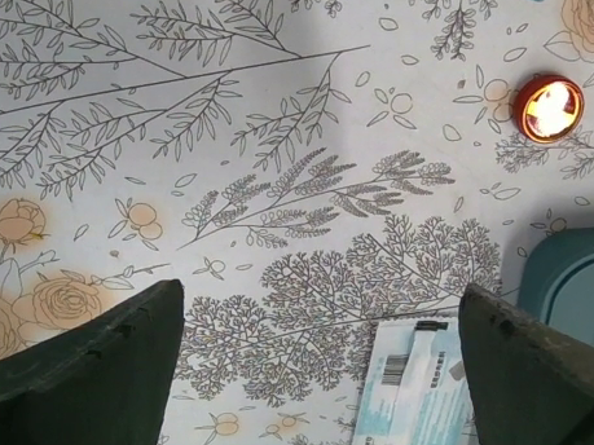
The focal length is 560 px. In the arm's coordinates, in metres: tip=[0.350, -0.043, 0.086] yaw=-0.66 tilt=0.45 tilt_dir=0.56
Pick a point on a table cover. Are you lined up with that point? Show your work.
Table cover: pixel (162, 100)
Where the gripper would land: (287, 186)
Error right in the image ≈ -0.043 m
Error up in the image ≈ 0.036 m
Image right, in the arm's axes = (cos(yaw), sin(yaw)) = (cos(-0.66), sin(-0.66)) = (0.790, -0.613)
Image up, in the arm's axes = (-sin(yaw), cos(yaw)) = (0.613, 0.790)
Move = error right × image right + error up × image up = -0.043 × (0.790, -0.613) + 0.036 × (0.613, 0.790) = (-0.012, 0.055) m
Goal = tip + move = (0.350, -0.043) + (-0.012, 0.055) = (0.338, 0.012) m
Distance to move = √((-0.012)² + 0.055²) = 0.056 m
Lined up (within 0.02 m)? 0.056 ≥ 0.02, so no
